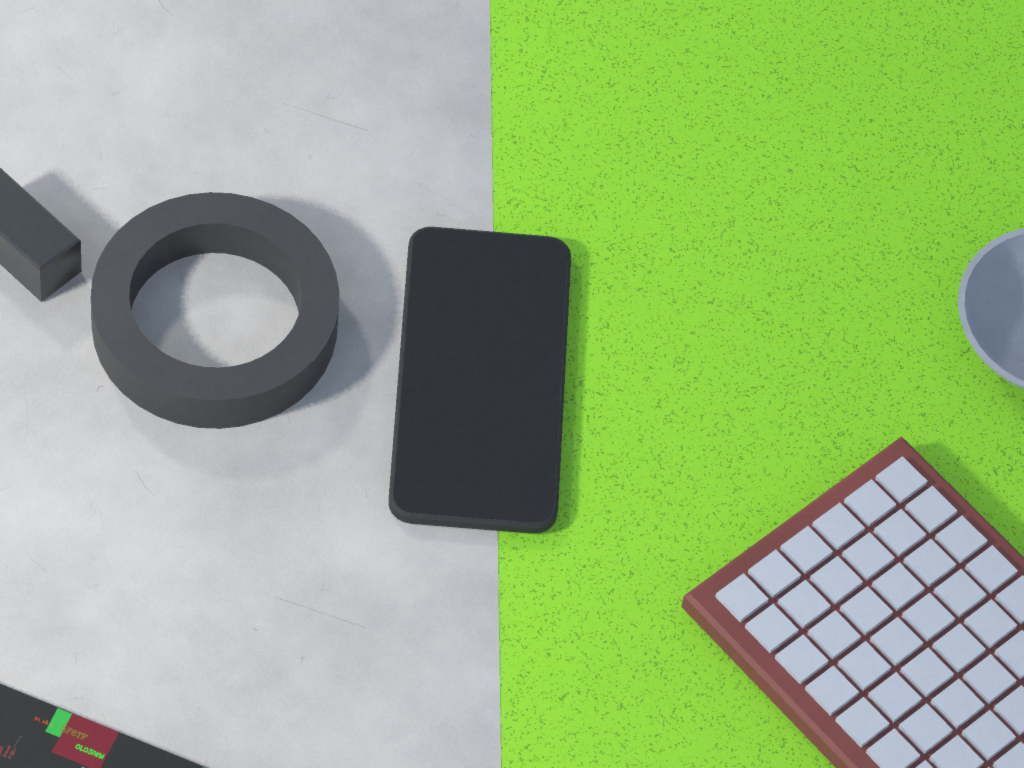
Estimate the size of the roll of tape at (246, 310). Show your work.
Real size ≈ 10.9 cm
Edge pixels: (91, 310), (338, 310)
Apparent size = 338 − 91 = 247 px
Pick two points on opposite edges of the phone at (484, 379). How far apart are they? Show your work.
Real size ≈ 7.4 cm
Edge pixels: (398, 373), (564, 386)
Apparent size = √((564 − 398)² + (386 − 373)²) = 167 px
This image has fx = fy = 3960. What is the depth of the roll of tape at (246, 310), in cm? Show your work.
Depth = focal length × real size ÷ apparent size = 3960 × 10.9 ÷ 247 = 174.8 cm
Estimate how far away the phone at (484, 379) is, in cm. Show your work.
Depth = focal length × real size ÷ apparent size = 3960 × 7.4 ÷ 167 = 175.5 cm
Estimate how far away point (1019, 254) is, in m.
1.80
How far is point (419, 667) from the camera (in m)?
1.69
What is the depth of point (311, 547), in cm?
171.4
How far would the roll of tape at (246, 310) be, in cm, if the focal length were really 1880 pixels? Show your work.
Depth = focal length × real size ÷ apparent size = 1880 × 10.9 ÷ 247 = 83.0 cm
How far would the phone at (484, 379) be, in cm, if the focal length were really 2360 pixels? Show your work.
Depth = focal length × real size ÷ apparent size = 2360 × 7.4 ÷ 167 = 104.6 cm
